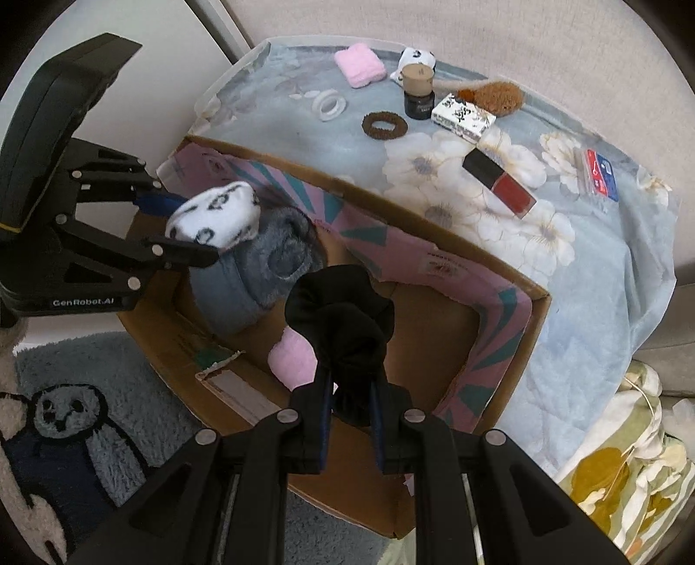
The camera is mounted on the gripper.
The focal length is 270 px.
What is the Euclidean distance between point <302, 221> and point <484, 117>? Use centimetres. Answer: about 22.6 cm
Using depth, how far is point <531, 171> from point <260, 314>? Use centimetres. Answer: about 31.3 cm
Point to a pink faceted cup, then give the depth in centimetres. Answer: can't see any pink faceted cup
